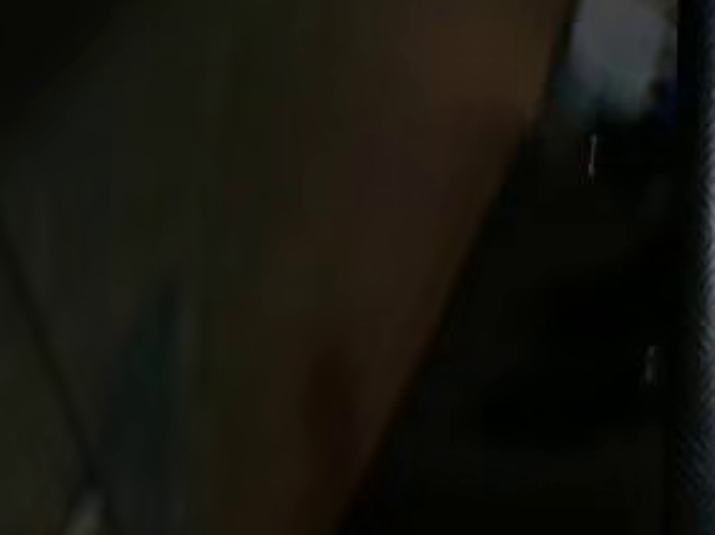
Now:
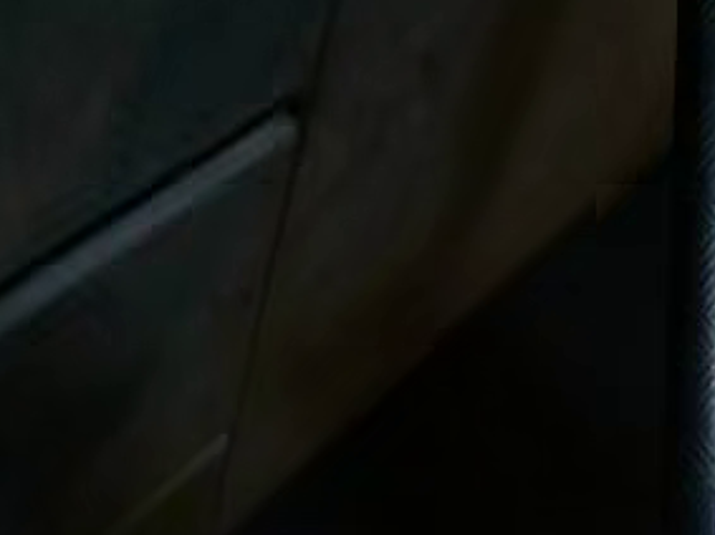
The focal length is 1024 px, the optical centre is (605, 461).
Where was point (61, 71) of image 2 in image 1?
out of view
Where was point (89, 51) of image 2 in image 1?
out of view
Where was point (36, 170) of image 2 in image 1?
out of view
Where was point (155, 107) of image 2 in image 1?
out of view
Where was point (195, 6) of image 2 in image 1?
out of view
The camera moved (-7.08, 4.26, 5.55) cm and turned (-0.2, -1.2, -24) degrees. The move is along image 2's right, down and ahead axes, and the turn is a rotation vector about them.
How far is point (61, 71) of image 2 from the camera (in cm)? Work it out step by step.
Same point in image 1: out of view, so can't triangulate
Depth by eye ≈ 16.9 cm
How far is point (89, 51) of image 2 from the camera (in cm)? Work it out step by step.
Same point in image 1: out of view, so can't triangulate
Depth by eye ≈ 17.0 cm
